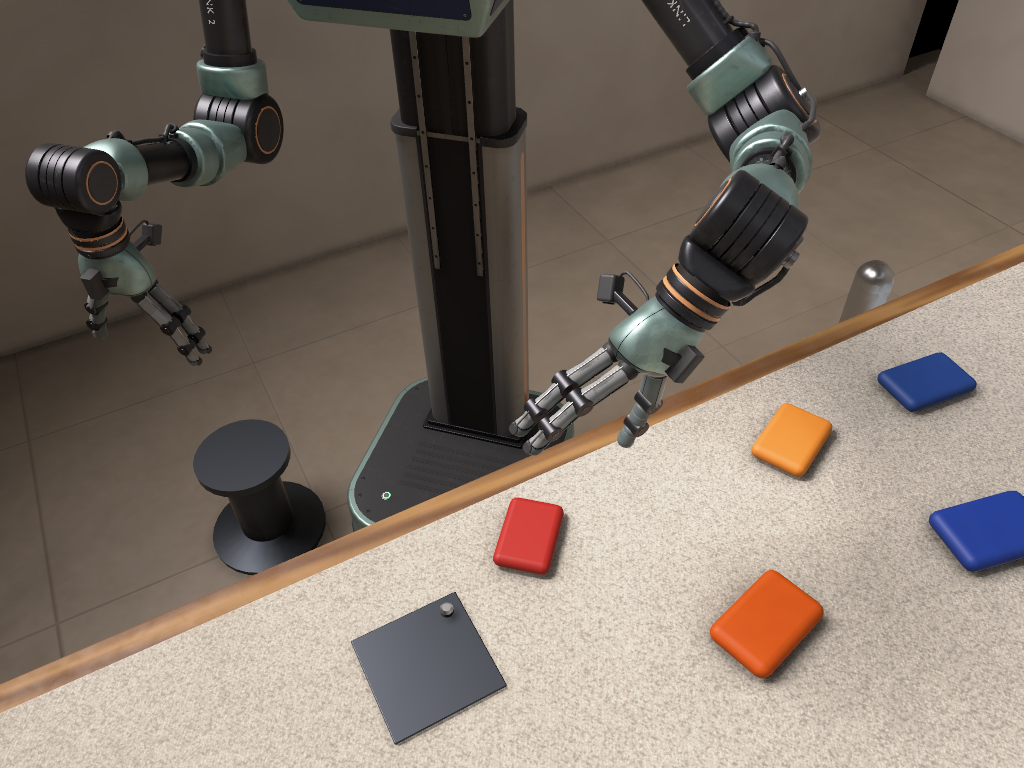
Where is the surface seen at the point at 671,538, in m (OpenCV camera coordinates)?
(0.196, 0.190, 1.007)

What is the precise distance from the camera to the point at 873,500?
1.041 meters

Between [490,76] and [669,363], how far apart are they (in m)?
0.696

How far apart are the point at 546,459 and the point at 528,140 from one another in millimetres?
1933

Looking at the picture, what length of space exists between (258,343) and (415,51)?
54.71 inches

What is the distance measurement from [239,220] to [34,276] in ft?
1.889

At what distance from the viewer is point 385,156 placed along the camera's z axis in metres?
2.575

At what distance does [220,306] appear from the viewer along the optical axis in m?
2.524

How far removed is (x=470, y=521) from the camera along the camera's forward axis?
103.1cm

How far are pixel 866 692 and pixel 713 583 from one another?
0.192m

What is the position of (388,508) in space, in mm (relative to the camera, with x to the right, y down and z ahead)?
(-250, 252, 1661)

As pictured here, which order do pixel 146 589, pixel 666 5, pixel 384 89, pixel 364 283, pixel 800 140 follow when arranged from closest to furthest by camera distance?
pixel 800 140
pixel 666 5
pixel 146 589
pixel 384 89
pixel 364 283

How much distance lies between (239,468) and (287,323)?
2.728ft

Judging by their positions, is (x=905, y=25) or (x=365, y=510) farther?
(x=905, y=25)

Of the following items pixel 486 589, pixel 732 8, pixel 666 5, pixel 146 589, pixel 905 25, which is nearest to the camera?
pixel 666 5

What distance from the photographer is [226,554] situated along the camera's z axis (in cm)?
186.8

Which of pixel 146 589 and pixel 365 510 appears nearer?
pixel 365 510

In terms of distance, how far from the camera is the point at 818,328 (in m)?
2.392

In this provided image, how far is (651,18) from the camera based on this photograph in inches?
107.47

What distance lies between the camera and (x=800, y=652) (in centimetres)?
89.9

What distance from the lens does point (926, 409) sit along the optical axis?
1.149 m

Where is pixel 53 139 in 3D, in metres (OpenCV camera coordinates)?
(-1.168, -0.623, 2.087)

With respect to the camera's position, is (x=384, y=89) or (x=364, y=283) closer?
(x=384, y=89)
